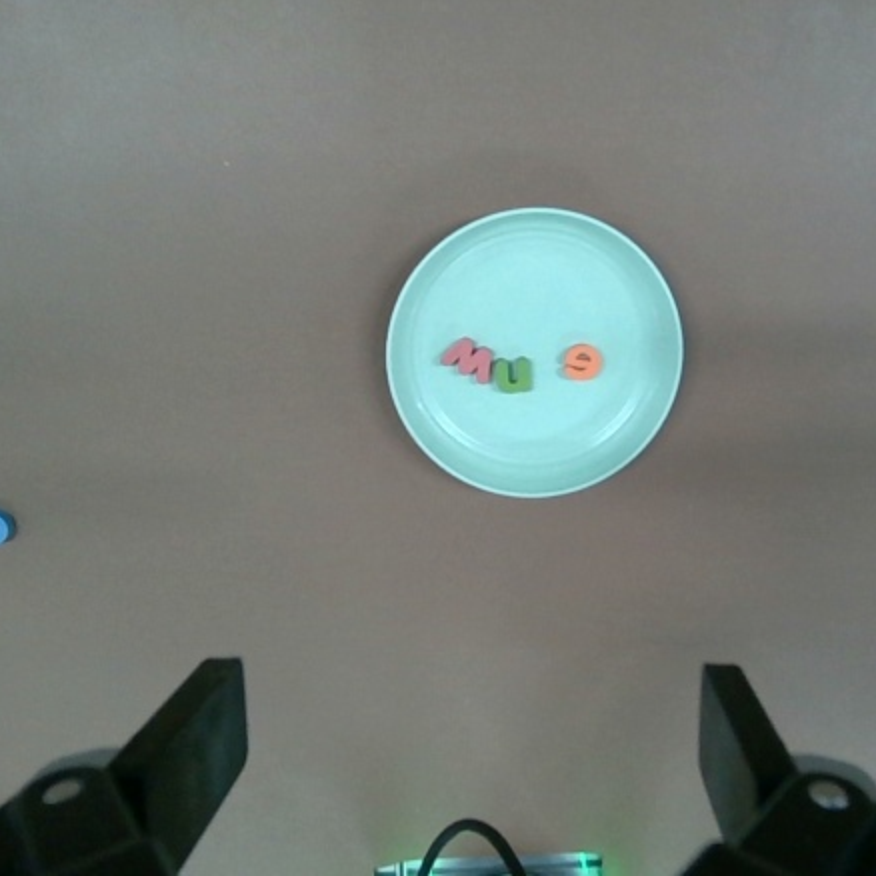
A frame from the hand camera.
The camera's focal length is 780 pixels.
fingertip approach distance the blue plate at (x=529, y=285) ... 371 millimeters
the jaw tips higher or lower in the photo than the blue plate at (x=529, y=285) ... lower
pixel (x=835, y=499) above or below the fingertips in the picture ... above
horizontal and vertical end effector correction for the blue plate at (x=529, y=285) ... right 13 millimeters, up 94 millimeters
